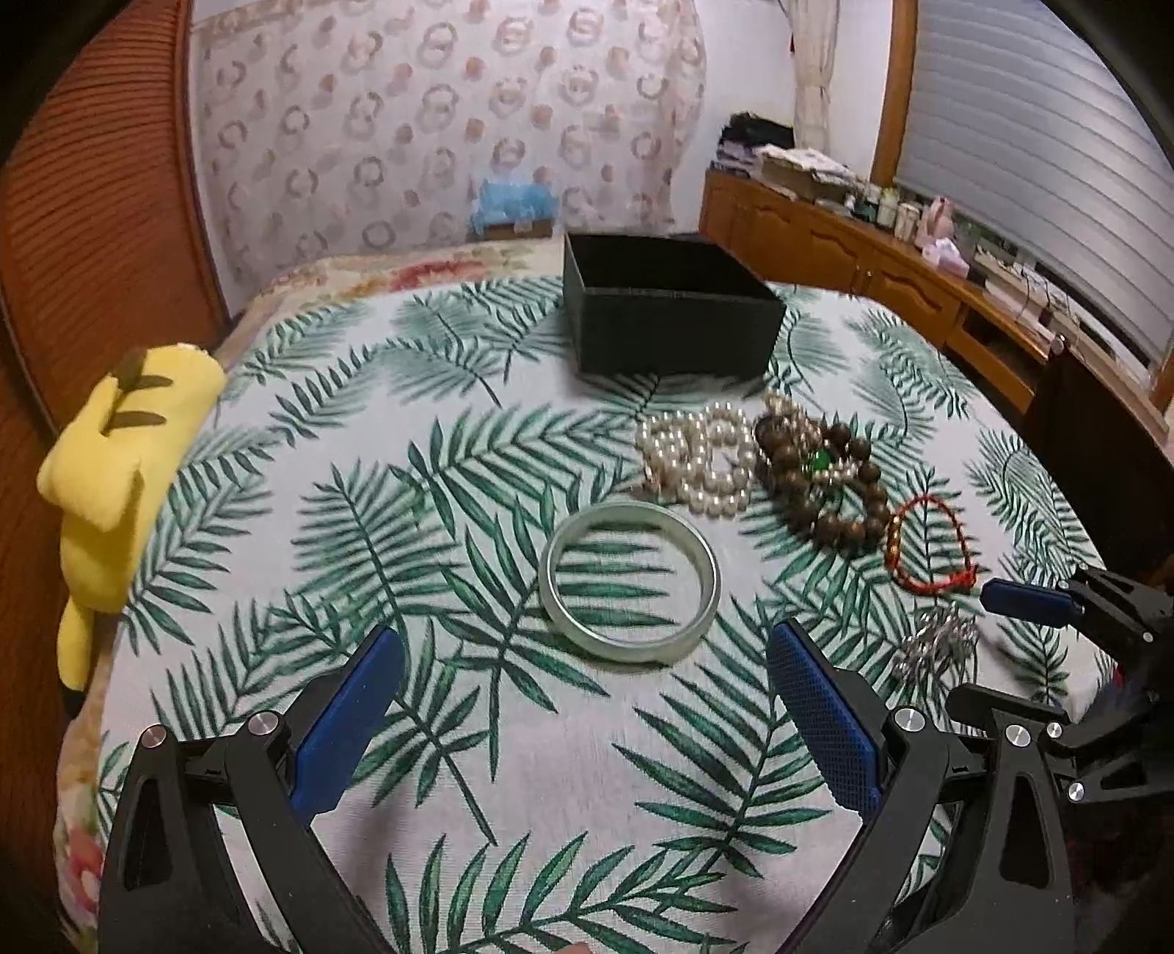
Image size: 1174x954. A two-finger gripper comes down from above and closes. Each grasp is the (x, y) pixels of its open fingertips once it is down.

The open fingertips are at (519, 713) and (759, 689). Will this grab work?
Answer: No

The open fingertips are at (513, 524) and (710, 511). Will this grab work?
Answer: No

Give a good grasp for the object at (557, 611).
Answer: [[521, 548], [740, 600]]

